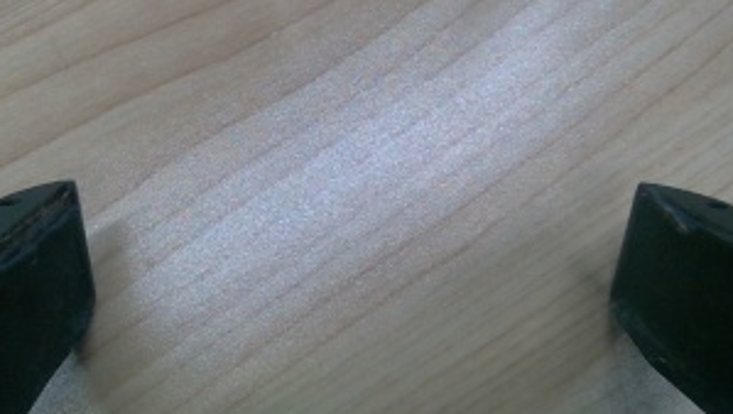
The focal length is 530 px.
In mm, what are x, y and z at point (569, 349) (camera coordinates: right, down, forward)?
(36, 26, 99)

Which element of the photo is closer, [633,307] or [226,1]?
[633,307]

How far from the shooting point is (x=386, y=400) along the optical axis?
0.306ft

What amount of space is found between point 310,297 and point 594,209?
0.06 metres

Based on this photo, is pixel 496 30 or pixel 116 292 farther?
pixel 496 30

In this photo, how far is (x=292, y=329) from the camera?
9.5 centimetres

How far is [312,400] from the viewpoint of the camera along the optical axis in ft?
0.30

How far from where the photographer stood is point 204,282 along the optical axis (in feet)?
0.31

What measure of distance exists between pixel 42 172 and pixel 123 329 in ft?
0.12

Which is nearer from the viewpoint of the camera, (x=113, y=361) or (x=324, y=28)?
(x=113, y=361)

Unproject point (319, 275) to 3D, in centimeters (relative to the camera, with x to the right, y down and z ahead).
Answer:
(-0.9, 1.3, 9.8)

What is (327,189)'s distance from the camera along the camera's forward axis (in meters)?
0.10

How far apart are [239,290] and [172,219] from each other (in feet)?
0.06

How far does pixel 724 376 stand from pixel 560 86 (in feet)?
0.21

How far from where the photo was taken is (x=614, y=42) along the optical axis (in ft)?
0.39

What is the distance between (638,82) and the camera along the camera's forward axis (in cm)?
11.7

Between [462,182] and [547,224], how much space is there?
1.8 centimetres

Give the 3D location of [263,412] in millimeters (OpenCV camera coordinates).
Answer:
(-18, 36, 91)

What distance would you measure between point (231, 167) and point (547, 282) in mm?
64

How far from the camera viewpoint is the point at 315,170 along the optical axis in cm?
10.4

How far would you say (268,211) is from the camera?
10.1cm
